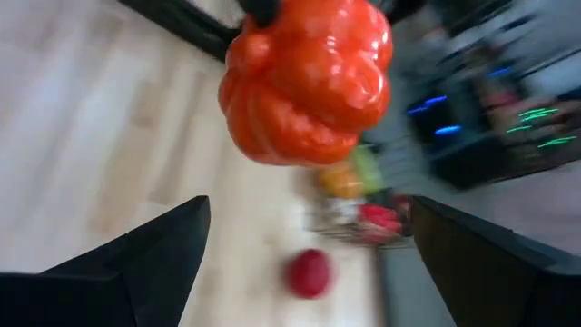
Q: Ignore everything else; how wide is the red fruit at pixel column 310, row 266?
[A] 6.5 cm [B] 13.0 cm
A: A
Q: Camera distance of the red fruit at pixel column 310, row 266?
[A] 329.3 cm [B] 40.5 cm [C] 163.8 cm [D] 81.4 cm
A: B
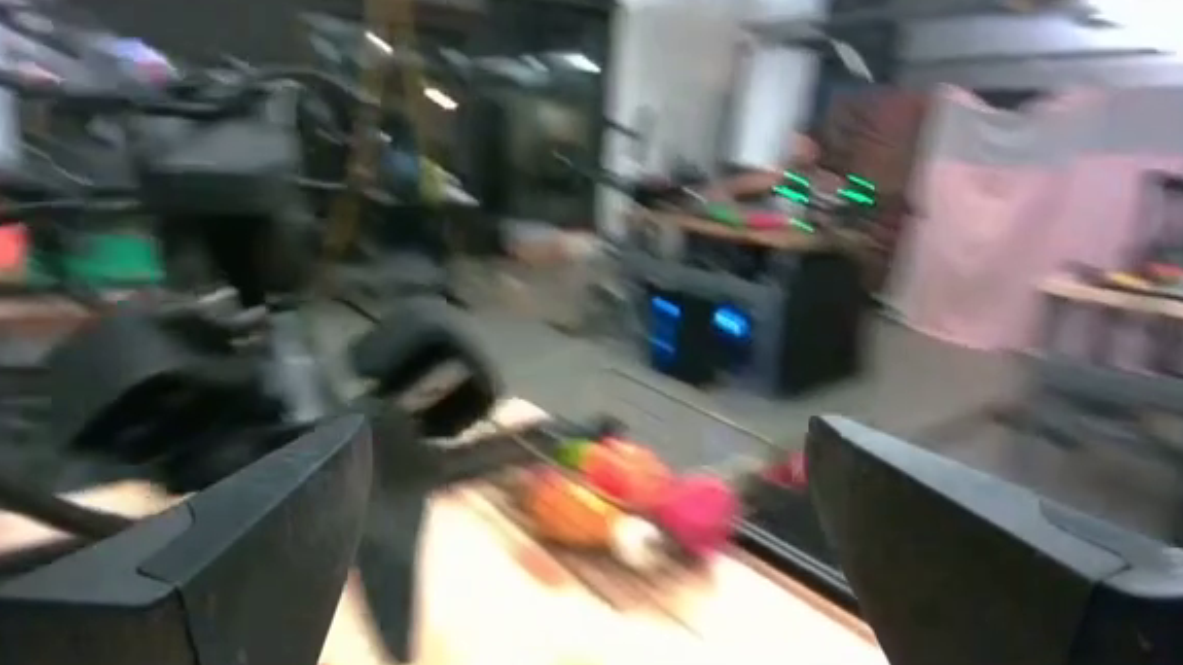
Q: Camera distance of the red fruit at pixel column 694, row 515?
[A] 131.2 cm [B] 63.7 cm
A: B
